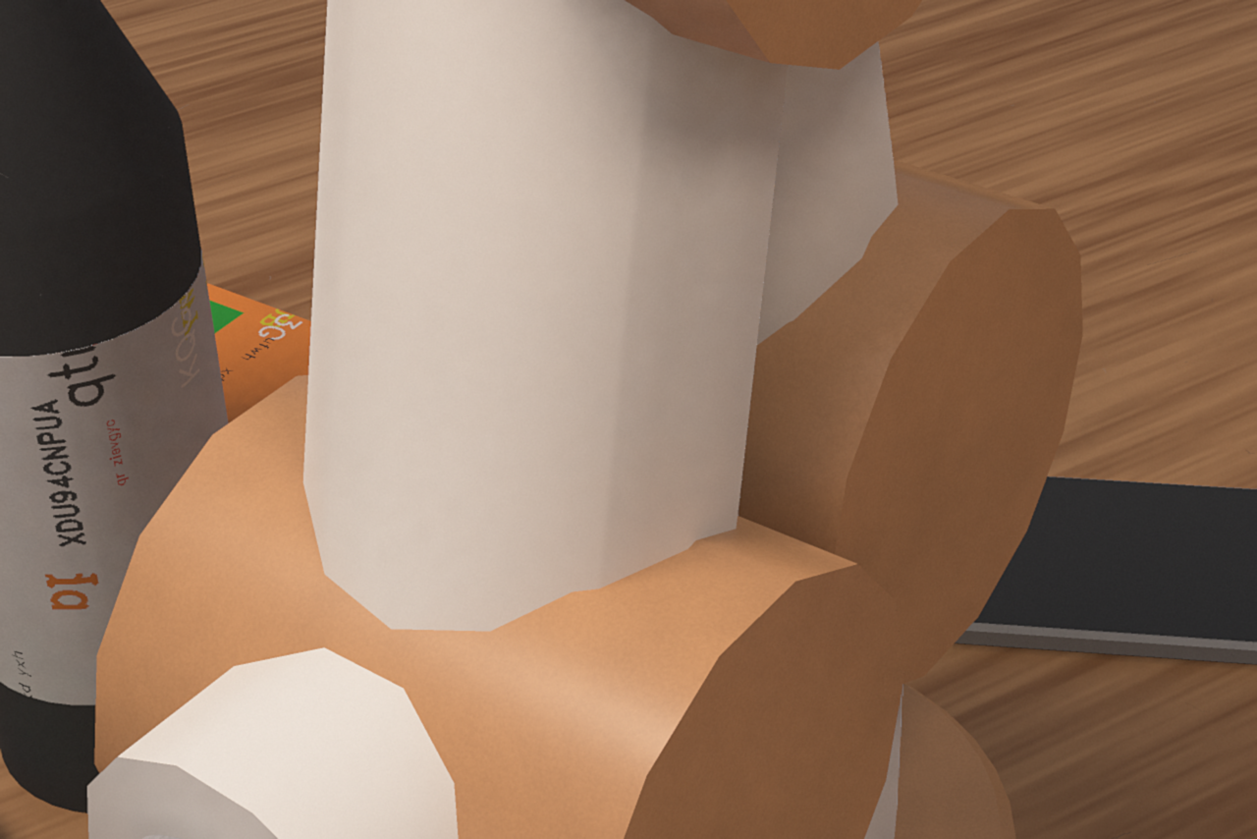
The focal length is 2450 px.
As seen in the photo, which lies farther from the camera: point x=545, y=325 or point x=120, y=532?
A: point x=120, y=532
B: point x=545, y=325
A
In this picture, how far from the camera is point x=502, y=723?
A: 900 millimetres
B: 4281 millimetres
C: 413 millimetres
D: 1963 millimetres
C
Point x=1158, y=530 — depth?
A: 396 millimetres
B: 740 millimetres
B
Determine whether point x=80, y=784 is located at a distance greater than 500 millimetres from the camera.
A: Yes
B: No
A
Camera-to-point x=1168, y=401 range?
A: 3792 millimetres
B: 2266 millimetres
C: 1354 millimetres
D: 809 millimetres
D
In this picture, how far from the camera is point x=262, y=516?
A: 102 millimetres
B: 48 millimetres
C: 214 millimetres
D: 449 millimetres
D
